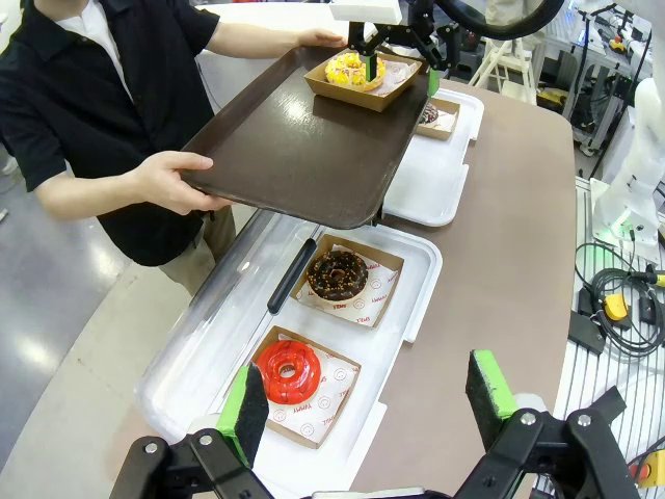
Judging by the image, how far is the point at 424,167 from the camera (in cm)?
80.3

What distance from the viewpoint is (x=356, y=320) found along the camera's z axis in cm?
56.3

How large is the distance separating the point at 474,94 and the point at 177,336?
1012 mm

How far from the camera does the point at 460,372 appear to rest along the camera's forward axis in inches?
20.71

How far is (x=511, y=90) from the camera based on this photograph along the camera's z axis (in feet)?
6.43

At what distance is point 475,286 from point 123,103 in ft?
2.17

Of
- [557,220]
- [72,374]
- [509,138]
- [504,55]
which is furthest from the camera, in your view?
[504,55]

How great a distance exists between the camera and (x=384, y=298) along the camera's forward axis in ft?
1.97

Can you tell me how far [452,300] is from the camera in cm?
60.4

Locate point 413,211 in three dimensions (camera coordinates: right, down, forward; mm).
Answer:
(171, -89, 717)

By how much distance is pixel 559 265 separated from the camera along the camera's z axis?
64.6 cm

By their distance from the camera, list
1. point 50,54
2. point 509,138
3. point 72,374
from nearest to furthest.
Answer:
point 50,54
point 509,138
point 72,374

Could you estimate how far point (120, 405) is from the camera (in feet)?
4.44

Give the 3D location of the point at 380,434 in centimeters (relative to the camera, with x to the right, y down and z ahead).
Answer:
(7.6, 24.1, 47.4)

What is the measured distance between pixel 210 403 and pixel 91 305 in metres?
1.53

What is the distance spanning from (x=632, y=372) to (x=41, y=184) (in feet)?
4.03

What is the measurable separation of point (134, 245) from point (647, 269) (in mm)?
1256

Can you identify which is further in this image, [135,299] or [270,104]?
[135,299]

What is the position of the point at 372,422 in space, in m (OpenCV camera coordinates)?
(0.065, 0.225, 0.479)

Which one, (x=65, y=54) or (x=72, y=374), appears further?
(x=72, y=374)

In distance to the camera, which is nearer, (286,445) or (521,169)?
(286,445)

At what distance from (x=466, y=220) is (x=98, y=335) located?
164.6cm

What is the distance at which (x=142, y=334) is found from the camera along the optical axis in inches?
61.34
